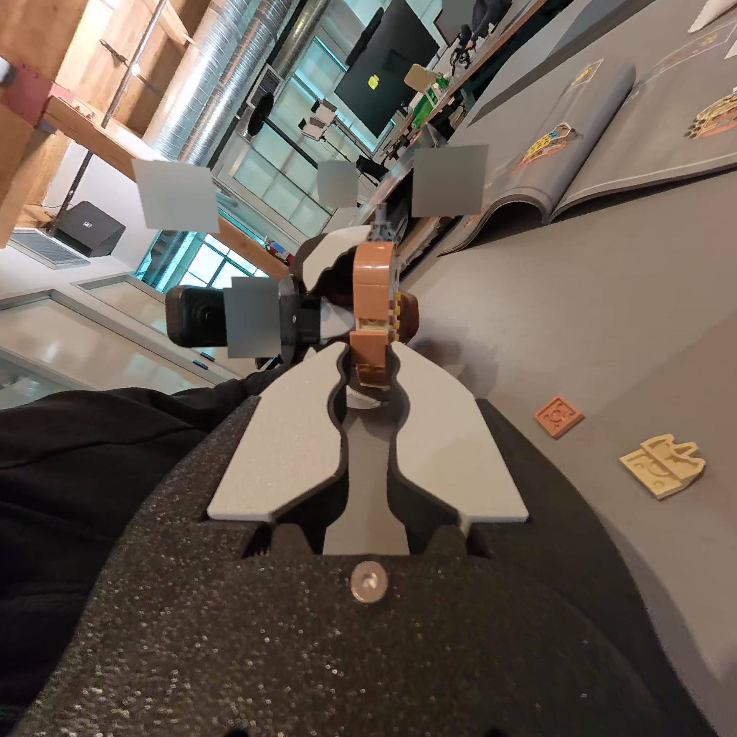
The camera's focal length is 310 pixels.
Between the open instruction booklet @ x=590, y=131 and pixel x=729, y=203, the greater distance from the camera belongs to the open instruction booklet @ x=590, y=131.
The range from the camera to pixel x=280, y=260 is 2.91 m.
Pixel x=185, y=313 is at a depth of 0.21 m.
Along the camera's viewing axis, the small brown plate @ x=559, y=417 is 0.15 m out.
